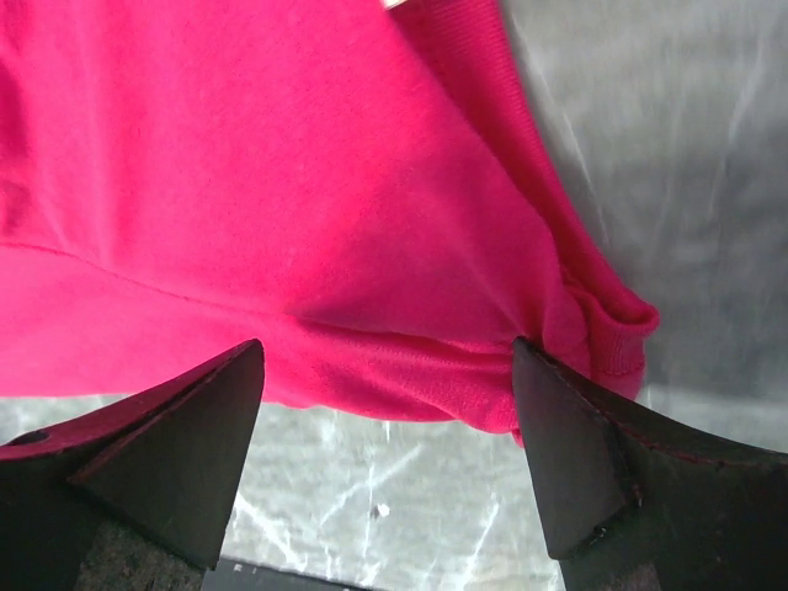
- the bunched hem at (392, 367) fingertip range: 0.9 cm.
